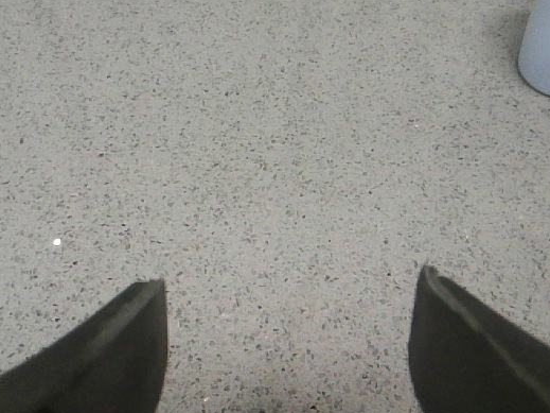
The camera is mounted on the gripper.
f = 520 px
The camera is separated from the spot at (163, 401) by 9.4 inches.
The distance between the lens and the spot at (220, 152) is 12.4 inches.
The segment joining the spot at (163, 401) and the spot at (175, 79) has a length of 8.0 inches.
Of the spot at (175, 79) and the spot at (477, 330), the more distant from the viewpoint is the spot at (175, 79).
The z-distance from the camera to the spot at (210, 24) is 14.8 inches.
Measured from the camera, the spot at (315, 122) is 13.0 inches away.
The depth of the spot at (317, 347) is 10.0 inches.
